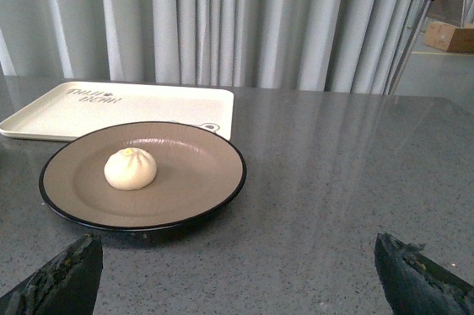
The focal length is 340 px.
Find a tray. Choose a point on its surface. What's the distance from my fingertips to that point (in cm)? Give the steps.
Where the fingertips would meet: pixel (230, 242), depth ≈ 10.0 cm
Tray: pixel (75, 109), depth ≈ 64.9 cm
Forward = object depth − fingertip depth = 64.9 − 10.0 = 54.9 cm
Right of the fingertips ≈ -25.8 cm
Down from the fingertips ≈ -13.6 cm
Distance = √(forward² + right² + down²) = √(54.9² + (-25.8)² + (-13.6)²) = 62.2 cm
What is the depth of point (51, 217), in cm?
37.0
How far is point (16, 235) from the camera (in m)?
0.345
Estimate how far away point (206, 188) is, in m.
0.374
